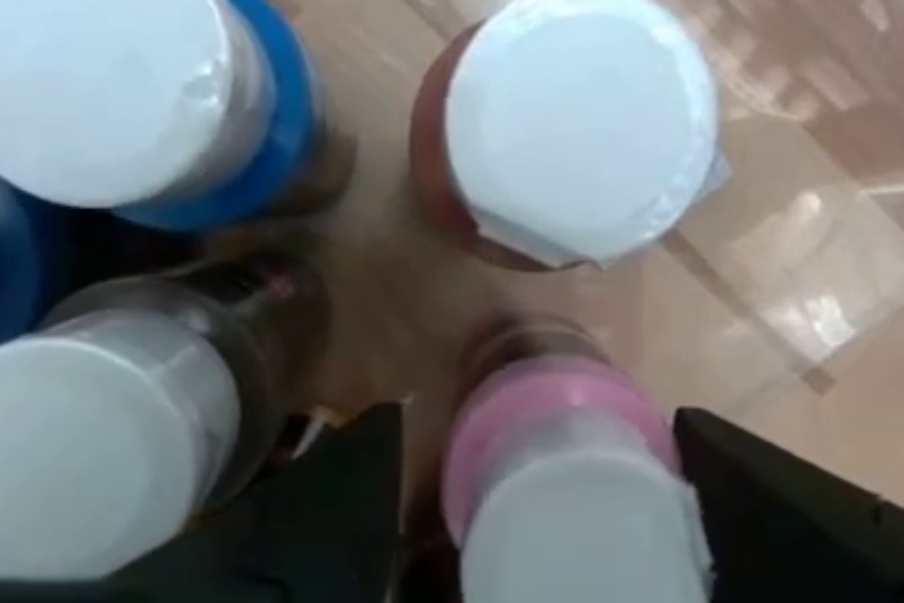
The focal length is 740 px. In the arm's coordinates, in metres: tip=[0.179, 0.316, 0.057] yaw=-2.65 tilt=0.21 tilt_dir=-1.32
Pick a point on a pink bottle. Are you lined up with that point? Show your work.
Pink bottle: pixel (572, 522)
Spot straight below the gripper: (539, 433)
Offset right in the picture: about -0.002 m
Offset up in the picture: about 0.002 m
Picture right, in the arm's axes = (cos(yaw), sin(yaw)) = (cos(-2.65), sin(-2.65)) = (-0.882, -0.472)
Picture up, in the arm's axes = (-sin(yaw), cos(yaw)) = (0.472, -0.882)
Move = offset right * picture right + offset up * picture up = -0.002 * (-0.882, -0.472) + 0.002 * (0.472, -0.882) = (0.003, -0.001) m
Goal = tip + move = (0.179, 0.316) + (0.003, -0.001) = (0.182, 0.315) m
Distance to move = sqrt(0.003^2 + (-0.001)^2) = 0.003 m
Lined up (within 0.02 m)? 0.003 < 0.02, so yes
